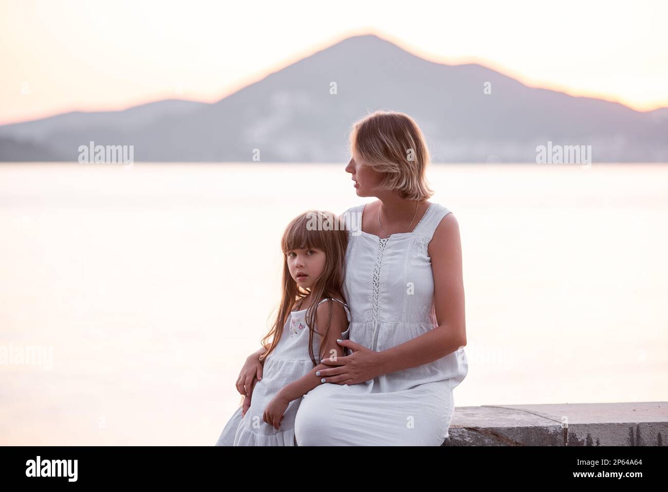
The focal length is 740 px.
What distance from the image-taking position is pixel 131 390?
5.18m

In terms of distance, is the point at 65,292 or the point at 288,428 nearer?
the point at 288,428

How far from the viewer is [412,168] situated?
2.70 m

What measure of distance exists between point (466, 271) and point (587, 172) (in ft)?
130

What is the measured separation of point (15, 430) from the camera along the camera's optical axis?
4.34 m

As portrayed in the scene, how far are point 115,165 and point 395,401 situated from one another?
64465 mm

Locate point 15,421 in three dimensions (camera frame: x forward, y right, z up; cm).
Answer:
(450, -194, -107)

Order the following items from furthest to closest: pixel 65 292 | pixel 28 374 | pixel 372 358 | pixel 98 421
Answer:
pixel 65 292 → pixel 28 374 → pixel 98 421 → pixel 372 358

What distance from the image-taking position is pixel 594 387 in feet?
17.6

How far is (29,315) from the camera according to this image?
734 centimetres

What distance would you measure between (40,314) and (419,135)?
19.1ft

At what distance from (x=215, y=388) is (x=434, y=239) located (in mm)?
3032

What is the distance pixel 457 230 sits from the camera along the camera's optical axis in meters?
2.67

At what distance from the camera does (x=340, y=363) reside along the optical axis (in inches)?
97.1

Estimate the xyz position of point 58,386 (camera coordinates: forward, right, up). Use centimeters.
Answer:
(523, -194, -99)

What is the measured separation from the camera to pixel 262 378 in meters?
2.67

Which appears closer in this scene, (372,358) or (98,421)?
(372,358)

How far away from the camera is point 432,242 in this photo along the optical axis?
2.66 meters

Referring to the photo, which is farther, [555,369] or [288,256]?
[555,369]

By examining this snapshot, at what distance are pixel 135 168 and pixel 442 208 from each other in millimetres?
61915

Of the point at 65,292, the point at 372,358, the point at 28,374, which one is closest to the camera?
the point at 372,358

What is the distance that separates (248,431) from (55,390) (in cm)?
310
